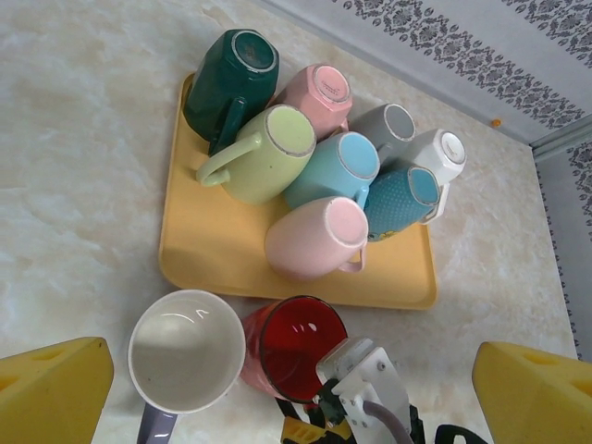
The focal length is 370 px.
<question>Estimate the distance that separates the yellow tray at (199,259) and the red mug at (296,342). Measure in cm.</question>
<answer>13.0</answer>
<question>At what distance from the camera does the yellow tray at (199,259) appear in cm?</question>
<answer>37.5</answer>
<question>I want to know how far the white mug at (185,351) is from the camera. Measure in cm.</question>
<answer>34.1</answer>
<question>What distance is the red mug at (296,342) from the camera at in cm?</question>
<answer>33.6</answer>
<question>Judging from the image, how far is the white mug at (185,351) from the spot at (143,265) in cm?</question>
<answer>9.1</answer>
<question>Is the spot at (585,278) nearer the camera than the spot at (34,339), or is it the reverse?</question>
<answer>spot at (34,339)</answer>
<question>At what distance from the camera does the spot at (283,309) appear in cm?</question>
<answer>31.8</answer>
